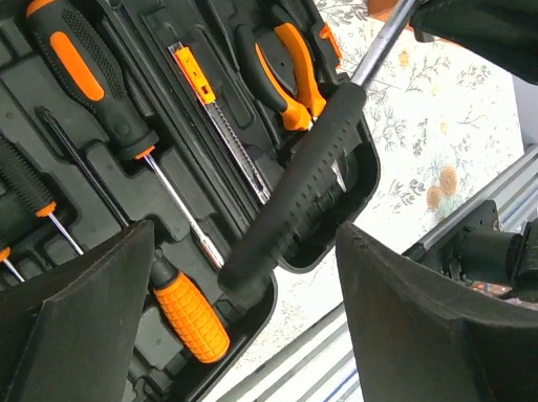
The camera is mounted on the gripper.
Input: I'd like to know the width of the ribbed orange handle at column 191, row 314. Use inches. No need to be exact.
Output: ~1 in
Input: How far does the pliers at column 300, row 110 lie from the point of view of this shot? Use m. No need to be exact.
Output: ~0.31 m
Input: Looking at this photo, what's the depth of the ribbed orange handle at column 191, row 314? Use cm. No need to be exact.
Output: ~25 cm
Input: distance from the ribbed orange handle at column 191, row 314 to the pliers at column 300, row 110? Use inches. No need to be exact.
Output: ~7 in
